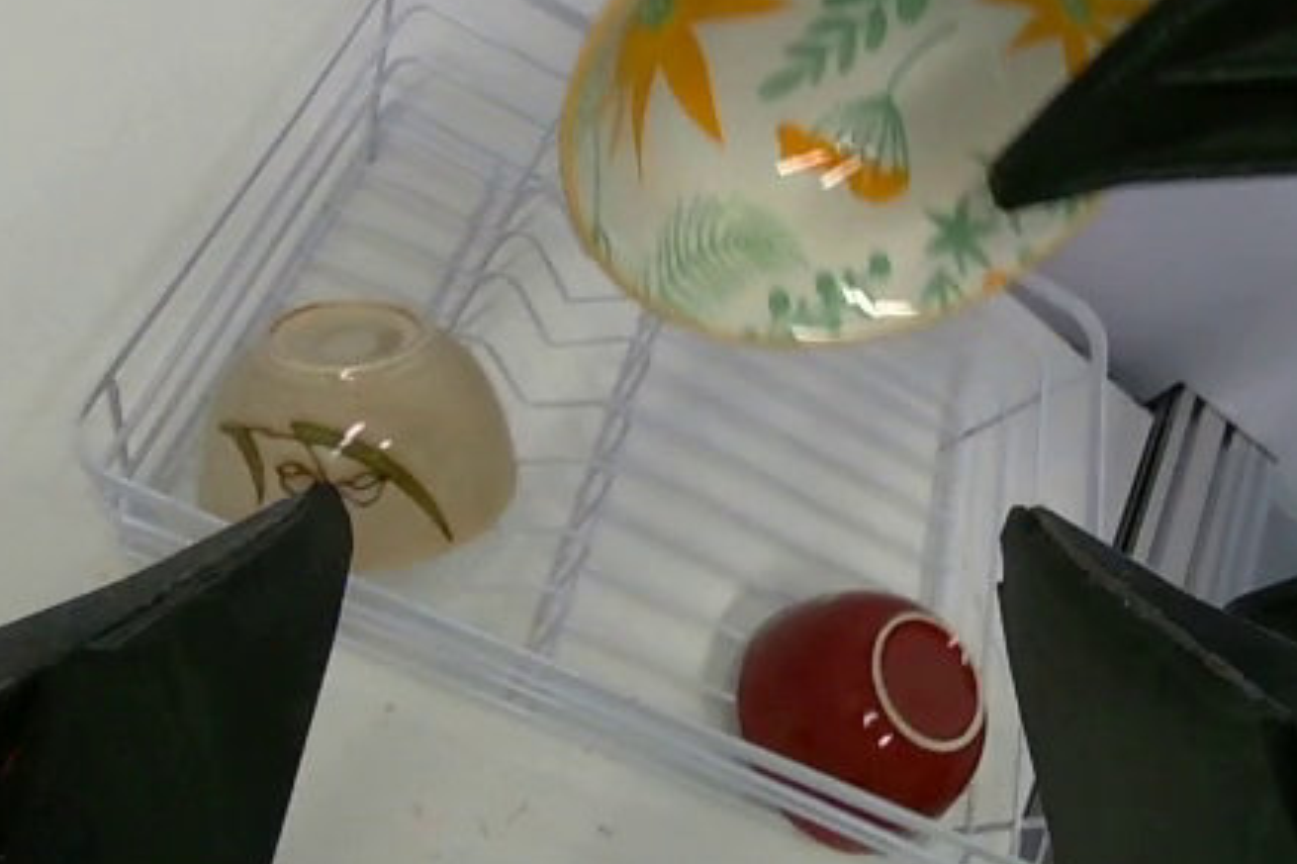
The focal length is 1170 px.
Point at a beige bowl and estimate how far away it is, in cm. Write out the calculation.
Pixel: (354, 396)
Opposite edges: (226, 378), (514, 489)
Size in the image = sqrt((514 - 226)**2 + (489 - 378)**2) = 309 px
Physical size ~ 10.8 cm
Distance = focal length * physical size / size in the image = 1170 * 10.8 / 309 = 40.9 cm
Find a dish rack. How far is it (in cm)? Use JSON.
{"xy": [704, 485], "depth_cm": 59.2}
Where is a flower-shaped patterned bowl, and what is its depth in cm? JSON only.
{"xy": [802, 81], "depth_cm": 25.5}
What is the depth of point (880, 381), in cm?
68.8
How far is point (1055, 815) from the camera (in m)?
0.126
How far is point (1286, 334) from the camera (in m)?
0.772
